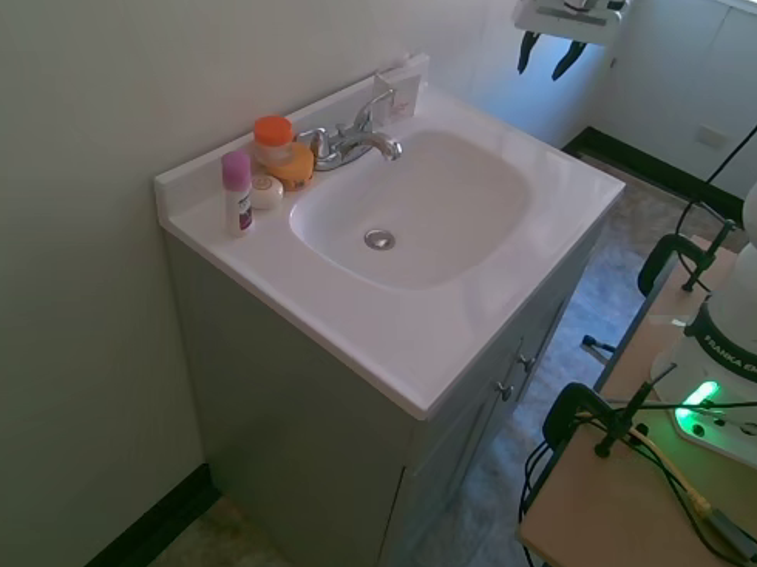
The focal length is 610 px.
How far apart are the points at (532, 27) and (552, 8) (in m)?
0.05
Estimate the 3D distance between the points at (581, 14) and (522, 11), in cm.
11.0
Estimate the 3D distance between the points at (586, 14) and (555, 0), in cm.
7.0
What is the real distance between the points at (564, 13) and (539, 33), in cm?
5.6
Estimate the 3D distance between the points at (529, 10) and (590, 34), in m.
0.14
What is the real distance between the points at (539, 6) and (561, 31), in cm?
6.9
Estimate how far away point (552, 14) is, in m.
1.10
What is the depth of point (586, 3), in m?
1.06
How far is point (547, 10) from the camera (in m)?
1.09
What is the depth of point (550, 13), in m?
1.10
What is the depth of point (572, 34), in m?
1.13
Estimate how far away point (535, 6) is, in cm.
108.7
